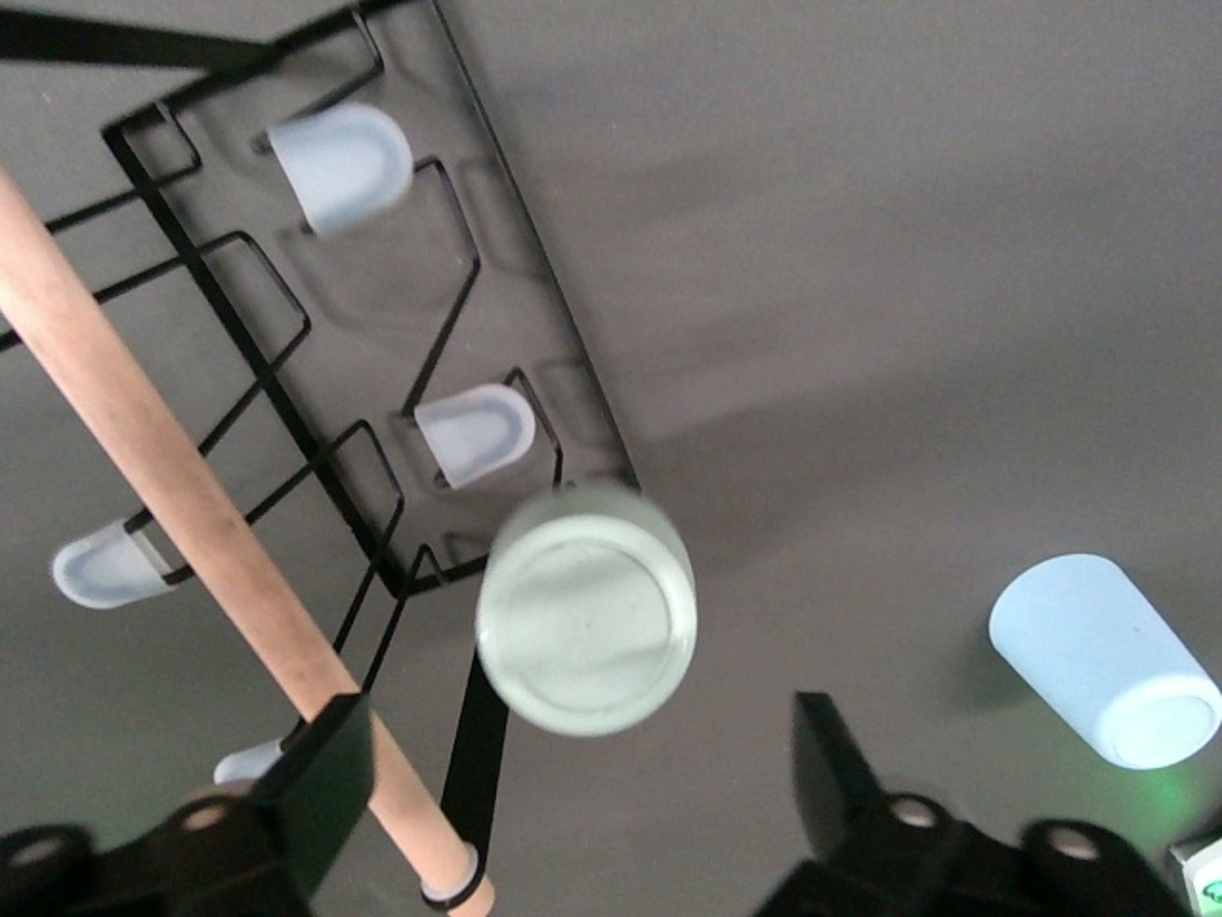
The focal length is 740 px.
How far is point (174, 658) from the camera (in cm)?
38.1
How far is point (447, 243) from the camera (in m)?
0.30
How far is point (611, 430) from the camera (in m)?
0.34
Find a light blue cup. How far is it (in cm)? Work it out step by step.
Position in the image: (1104, 660)
Endpoints: (1055, 712), (1159, 617)
Apparent size = √((1159 - 1055)² + (712 - 617)²) = 141 px
True size ≈ 6.6 cm
Depth = focal length · true size / apparent size = 740 · 6.6 / 141 = 34.6 cm
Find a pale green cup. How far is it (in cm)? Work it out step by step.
Position in the image: (585, 610)
Endpoints: (476, 609), (695, 609)
Apparent size = 695 - 476 = 219 px
True size ≈ 5.6 cm
Depth = focal length · true size / apparent size = 740 · 5.6 / 219 = 18.9 cm
